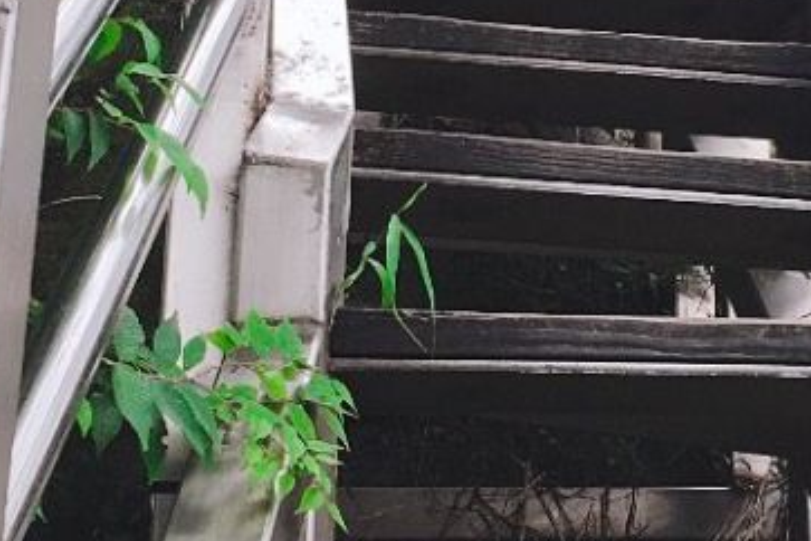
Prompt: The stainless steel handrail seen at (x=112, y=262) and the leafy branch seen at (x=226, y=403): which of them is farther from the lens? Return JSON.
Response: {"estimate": "leafy branch"}

